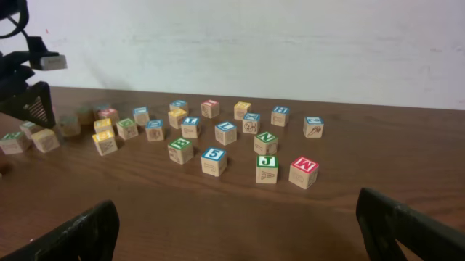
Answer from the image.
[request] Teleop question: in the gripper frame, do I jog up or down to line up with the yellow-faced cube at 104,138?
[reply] Down.
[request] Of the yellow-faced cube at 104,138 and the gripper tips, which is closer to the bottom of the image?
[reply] The gripper tips.
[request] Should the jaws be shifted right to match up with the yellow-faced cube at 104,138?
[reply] no
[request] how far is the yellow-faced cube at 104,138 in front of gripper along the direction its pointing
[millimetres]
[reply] Approximately 297 mm.
